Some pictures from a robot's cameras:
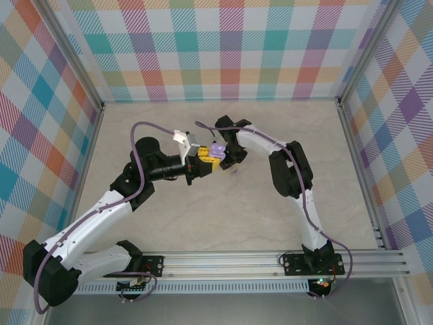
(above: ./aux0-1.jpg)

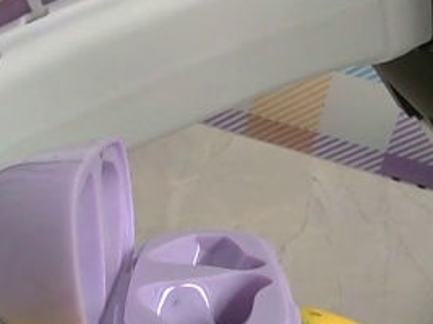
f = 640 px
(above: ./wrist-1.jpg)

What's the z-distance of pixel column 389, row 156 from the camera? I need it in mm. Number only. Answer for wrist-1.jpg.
788
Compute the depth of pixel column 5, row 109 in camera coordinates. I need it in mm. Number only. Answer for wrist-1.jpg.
191
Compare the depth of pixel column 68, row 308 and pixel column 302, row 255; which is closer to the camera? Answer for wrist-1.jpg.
pixel column 68, row 308
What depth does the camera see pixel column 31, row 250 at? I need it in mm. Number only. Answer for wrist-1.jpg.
63
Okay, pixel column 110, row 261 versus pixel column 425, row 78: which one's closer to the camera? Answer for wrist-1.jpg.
pixel column 110, row 261
